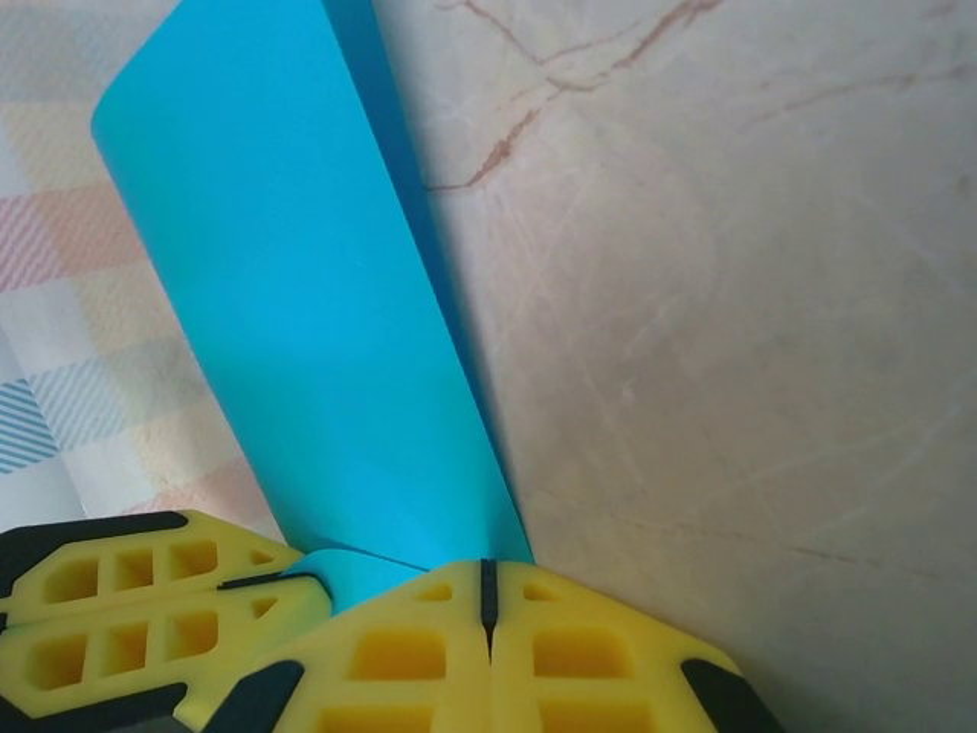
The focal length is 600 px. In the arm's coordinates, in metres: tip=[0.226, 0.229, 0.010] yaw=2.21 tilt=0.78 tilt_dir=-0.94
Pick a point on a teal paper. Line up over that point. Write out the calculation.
Teal paper: pixel (232, 130)
Going straight down, the gripper lands at: (503, 584)
Offset right in the picture ~ -0.060 m
Offset up in the picture ~ 0.065 m
Picture right, in the arm's axes = (cos(yaw), sin(yaw)) = (cos(2.21), sin(2.21)) = (-0.597, 0.803)
Picture up, in the arm's axes = (-sin(yaw), cos(yaw)) = (-0.803, -0.597)
Move = offset right * picture right + offset up * picture up = -0.060 * (-0.597, 0.803) + 0.065 * (-0.803, -0.597) = (-0.016, -0.087) m
Goal = tip + move = (0.226, 0.229) + (-0.016, -0.087) = (0.210, 0.142) m
Distance to move = sqrt((-0.016)**2 + (-0.087)**2) = 0.088 m
Lined up already (within 0.02 m)? 0.088 >= 0.02, so no
